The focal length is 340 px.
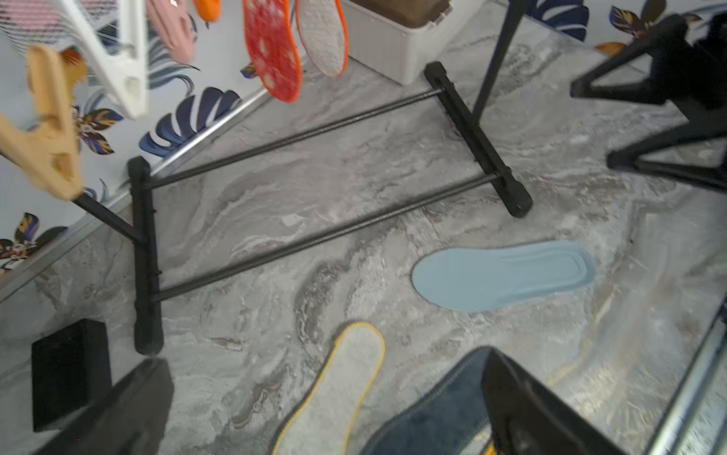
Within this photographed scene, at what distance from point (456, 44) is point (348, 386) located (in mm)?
630

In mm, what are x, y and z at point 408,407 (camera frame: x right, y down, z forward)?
(51, 203, 449)

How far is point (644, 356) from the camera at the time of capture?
48.0cm

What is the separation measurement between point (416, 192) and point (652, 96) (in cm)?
30.8

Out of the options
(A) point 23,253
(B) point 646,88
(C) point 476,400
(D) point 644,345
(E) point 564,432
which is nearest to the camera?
(E) point 564,432

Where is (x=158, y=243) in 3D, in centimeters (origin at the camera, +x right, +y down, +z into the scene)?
(-33.0, 2.4, 51.6)

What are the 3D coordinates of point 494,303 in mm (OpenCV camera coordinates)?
(175, 93, 496)

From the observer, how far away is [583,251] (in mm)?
528

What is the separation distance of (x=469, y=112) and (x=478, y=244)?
0.217 m

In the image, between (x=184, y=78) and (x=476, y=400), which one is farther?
(x=184, y=78)

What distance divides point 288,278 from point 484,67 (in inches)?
20.98

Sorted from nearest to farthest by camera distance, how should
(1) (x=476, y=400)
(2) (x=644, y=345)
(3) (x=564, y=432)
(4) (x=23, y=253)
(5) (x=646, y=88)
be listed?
(3) (x=564, y=432)
(5) (x=646, y=88)
(1) (x=476, y=400)
(2) (x=644, y=345)
(4) (x=23, y=253)

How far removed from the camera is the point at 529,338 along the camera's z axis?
483 mm

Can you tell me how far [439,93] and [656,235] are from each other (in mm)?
381

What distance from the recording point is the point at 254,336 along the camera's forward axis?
472 mm

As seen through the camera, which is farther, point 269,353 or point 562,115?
point 562,115

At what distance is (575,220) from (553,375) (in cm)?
21.4

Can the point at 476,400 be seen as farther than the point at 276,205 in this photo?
No

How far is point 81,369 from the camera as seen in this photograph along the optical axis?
41.4 cm

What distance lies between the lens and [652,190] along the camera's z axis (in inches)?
22.28

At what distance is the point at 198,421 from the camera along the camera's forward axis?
0.434 meters

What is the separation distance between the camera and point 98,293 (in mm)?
487

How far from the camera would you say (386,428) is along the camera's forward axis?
1.443 ft
